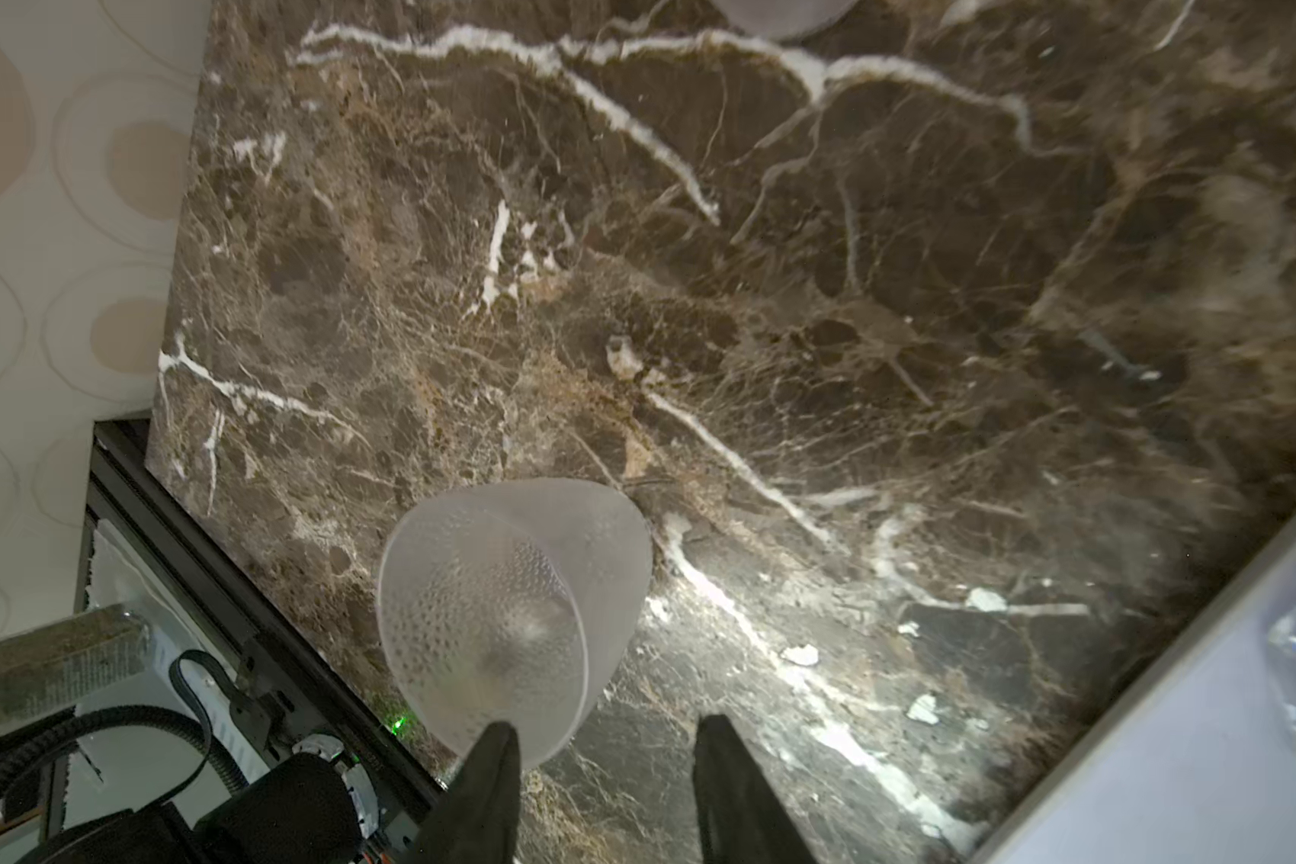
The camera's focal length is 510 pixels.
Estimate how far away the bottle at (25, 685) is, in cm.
30.2
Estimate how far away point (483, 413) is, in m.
0.228
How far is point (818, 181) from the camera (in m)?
0.161
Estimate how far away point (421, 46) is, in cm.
21.8
